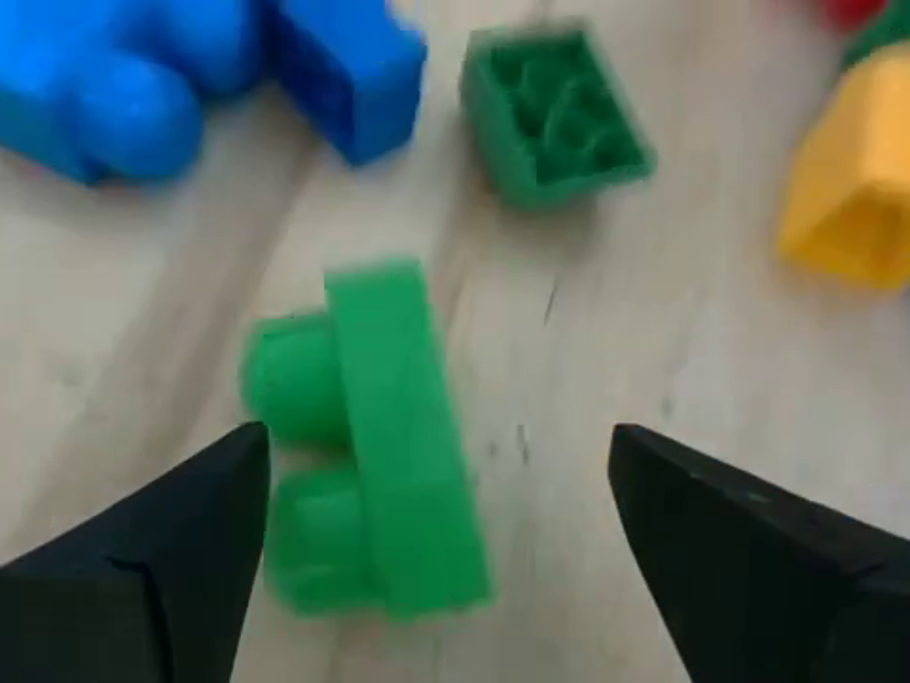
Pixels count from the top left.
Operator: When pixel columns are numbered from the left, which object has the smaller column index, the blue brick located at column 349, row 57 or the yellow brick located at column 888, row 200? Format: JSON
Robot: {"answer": "the blue brick"}
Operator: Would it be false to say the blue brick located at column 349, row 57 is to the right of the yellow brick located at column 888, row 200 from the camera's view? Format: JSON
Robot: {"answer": "yes"}
